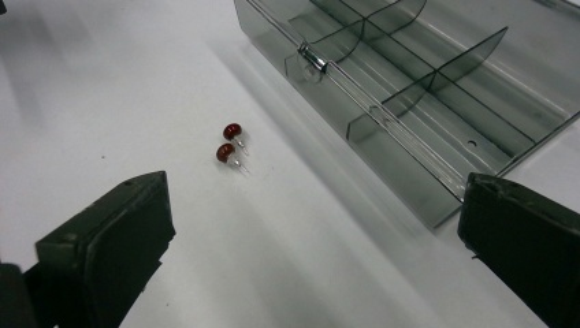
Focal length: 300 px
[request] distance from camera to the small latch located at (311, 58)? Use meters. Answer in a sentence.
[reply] The camera depth at the small latch located at (311, 58) is 0.15 m.
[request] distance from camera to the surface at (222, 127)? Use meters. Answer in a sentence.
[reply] The camera depth at the surface at (222, 127) is 0.19 m.
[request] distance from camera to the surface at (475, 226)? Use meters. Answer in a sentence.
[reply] The camera depth at the surface at (475, 226) is 0.08 m.
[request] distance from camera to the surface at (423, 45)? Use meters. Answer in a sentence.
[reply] The camera depth at the surface at (423, 45) is 0.21 m.
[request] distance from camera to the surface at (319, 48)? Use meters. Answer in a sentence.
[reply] The camera depth at the surface at (319, 48) is 0.18 m.
